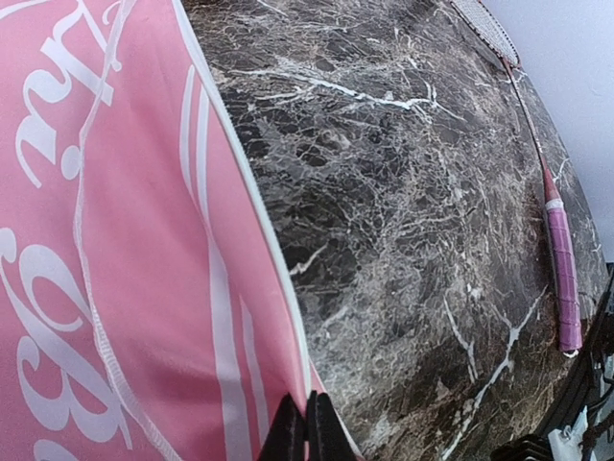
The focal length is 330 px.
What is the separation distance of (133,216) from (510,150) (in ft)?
1.235

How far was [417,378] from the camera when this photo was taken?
0.591 ft

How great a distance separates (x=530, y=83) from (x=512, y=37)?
15.0 cm

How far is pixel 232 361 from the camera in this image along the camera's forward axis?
0.409 ft

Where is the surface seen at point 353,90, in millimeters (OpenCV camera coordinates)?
(40, -104, 225)

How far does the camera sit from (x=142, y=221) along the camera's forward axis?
0.127 m

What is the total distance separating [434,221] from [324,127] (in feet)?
0.331

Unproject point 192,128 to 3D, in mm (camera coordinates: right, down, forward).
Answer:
(-49, -47, 141)

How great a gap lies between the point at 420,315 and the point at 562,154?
476 millimetres

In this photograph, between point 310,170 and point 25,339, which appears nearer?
point 25,339

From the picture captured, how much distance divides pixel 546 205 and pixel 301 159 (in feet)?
1.023

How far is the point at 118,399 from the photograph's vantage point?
106mm

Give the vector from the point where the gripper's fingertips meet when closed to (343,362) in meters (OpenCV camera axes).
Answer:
(0.021, 0.015, 0.071)

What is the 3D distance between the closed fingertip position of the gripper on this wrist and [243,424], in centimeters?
4.5

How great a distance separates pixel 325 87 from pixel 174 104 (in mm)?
114

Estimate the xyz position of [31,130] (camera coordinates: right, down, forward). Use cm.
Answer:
(-12.5, -4.7, 11.3)

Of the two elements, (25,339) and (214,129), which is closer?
(25,339)

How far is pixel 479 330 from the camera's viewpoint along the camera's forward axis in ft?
0.702

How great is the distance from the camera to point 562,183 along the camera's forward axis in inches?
15.03

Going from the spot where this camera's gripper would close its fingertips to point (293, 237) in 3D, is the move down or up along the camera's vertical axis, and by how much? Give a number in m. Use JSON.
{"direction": "up", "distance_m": 0.051}

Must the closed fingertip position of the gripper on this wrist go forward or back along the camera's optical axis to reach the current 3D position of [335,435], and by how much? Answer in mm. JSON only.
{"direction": "back", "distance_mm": 26}

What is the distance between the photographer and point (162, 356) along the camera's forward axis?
11.6 centimetres

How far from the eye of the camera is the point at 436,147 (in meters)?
0.249

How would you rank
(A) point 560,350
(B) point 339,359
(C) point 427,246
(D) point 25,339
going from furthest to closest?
(A) point 560,350
(C) point 427,246
(B) point 339,359
(D) point 25,339

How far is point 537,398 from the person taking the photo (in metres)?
0.231

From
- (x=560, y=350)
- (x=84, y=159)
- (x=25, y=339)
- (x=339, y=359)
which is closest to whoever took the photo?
(x=25, y=339)
